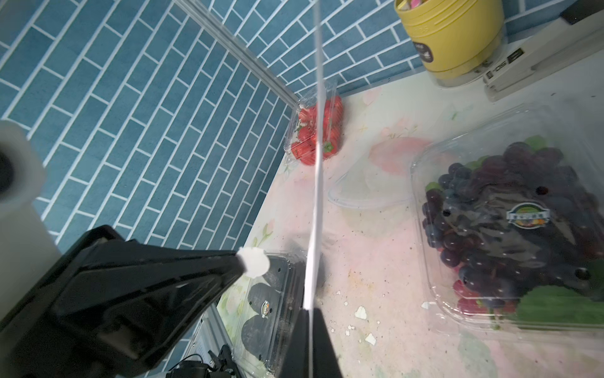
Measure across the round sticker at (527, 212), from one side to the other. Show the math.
True size ≈ 2.3 cm
Edge pixels: (526, 202), (530, 229)
Apparent size = √((530 − 526)² + (229 − 202)²) = 27 px
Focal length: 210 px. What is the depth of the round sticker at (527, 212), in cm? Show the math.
Depth = focal length × true size ÷ apparent size = 210 × 2.3 ÷ 27 = 17.9 cm
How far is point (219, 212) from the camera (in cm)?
72.0
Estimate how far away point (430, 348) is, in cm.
26.2
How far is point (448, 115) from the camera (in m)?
0.369
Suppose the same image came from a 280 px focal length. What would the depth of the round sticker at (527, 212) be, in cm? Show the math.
Depth = focal length × true size ÷ apparent size = 280 × 2.3 ÷ 27 = 23.9 cm
